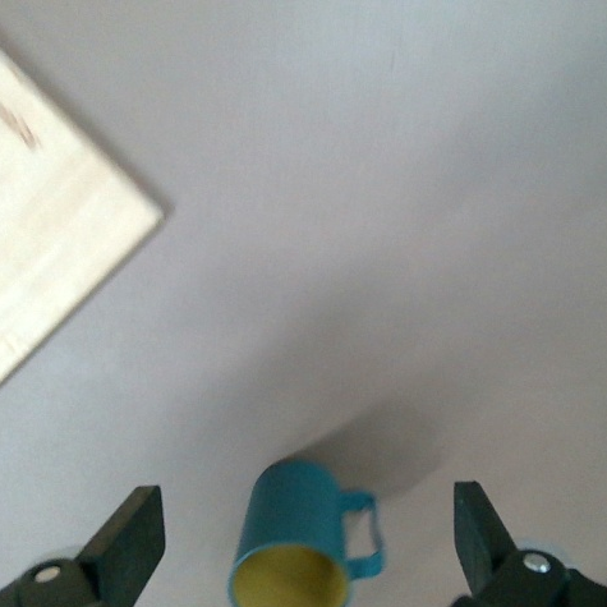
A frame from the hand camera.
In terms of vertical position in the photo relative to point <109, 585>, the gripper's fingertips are further up.
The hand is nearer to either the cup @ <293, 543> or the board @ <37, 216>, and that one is the cup.
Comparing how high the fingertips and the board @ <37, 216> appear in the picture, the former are lower.
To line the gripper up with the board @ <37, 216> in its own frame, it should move 18.3 cm to the left and 10.1 cm up.
